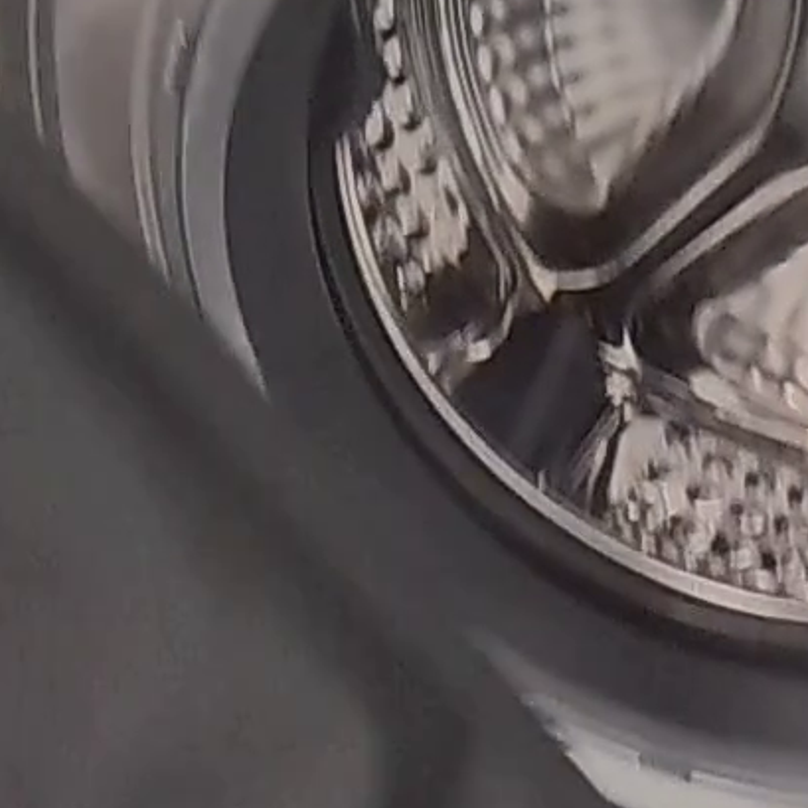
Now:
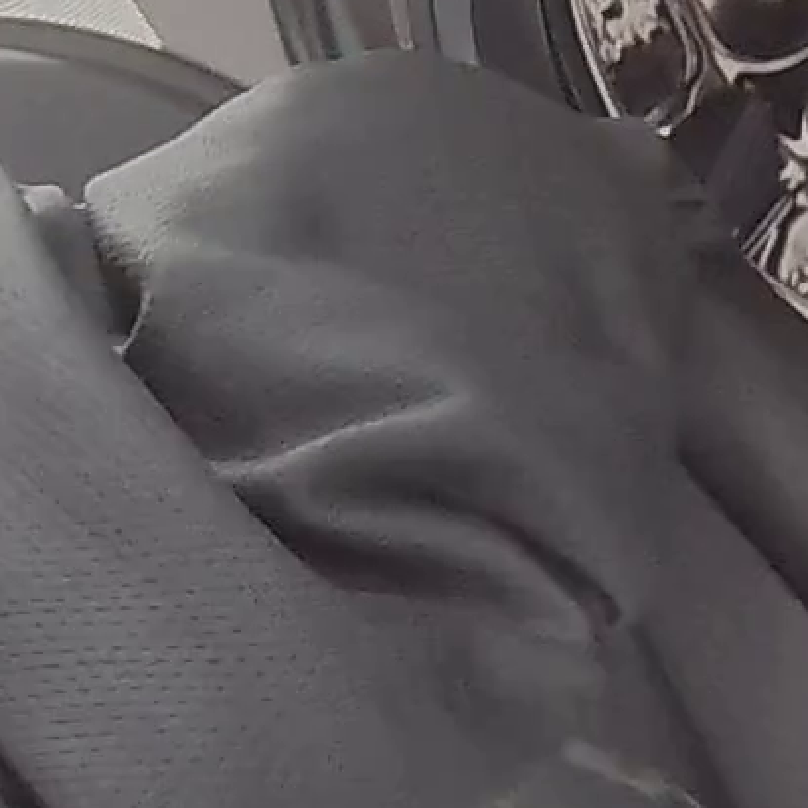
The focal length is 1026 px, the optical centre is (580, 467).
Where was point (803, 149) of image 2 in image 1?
[626, 359]
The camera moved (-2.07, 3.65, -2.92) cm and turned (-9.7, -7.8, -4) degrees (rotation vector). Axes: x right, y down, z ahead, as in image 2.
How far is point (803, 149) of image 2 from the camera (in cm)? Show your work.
In image 1: (626, 359)
Lens distortion: too large to triangulate
Depth: about 63.9 cm
